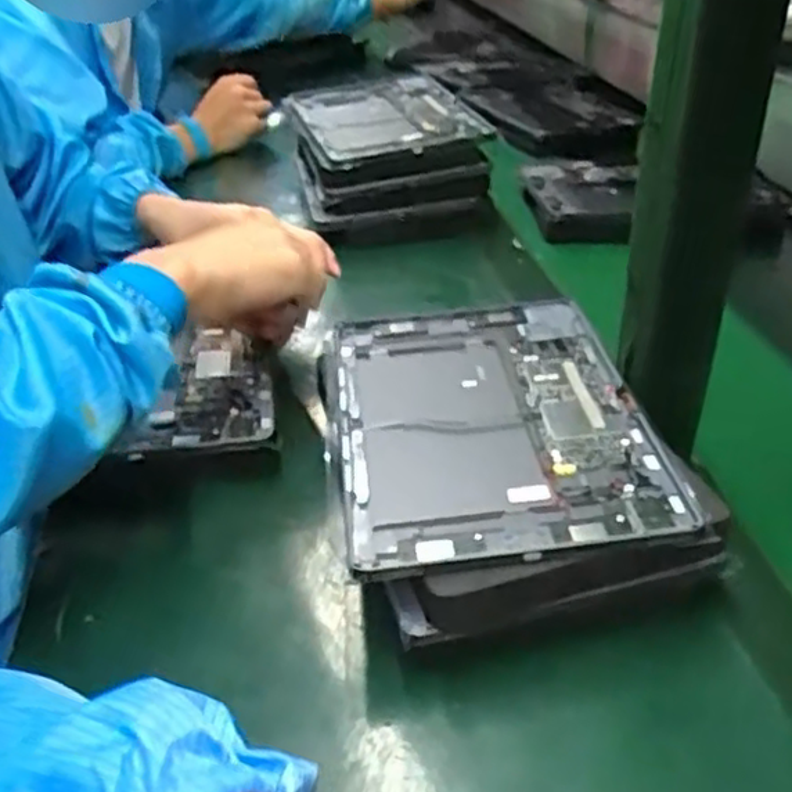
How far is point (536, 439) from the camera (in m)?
0.479
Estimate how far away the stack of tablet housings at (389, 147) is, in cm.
90.9
